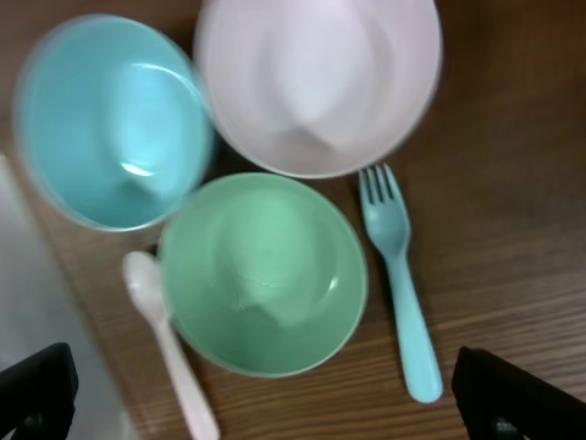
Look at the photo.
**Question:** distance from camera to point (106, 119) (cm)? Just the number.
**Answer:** 26.8

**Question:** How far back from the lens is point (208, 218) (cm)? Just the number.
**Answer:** 25.8

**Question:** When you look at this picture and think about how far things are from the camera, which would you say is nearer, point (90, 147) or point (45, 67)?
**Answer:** point (45, 67)

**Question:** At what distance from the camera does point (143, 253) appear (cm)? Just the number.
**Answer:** 27.5

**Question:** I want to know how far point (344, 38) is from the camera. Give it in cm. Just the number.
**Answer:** 23.9

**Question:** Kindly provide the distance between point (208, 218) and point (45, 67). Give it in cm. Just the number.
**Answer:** 13.0

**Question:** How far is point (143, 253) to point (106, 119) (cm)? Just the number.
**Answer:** 9.7

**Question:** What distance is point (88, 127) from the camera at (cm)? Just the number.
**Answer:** 26.3

